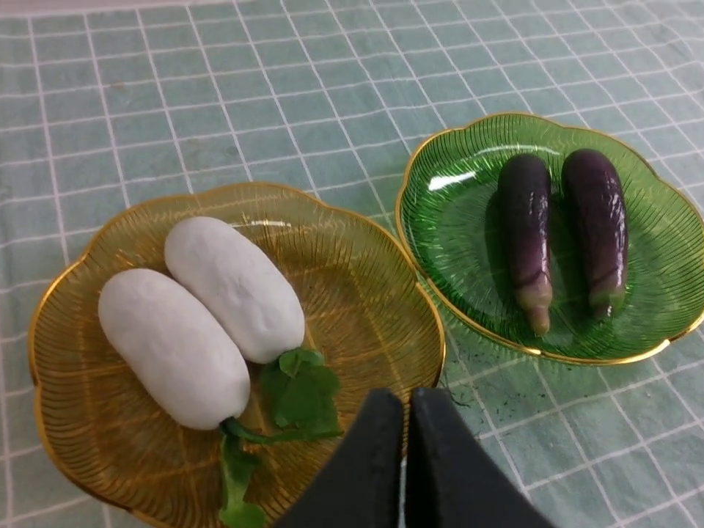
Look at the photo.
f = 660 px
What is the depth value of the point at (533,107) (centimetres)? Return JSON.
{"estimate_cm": 65.3}
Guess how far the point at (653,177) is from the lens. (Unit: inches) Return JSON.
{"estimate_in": 21.9}
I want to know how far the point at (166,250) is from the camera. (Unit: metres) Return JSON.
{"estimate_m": 0.453}
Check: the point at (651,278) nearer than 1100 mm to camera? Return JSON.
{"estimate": true}
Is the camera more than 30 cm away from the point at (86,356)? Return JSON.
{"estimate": true}
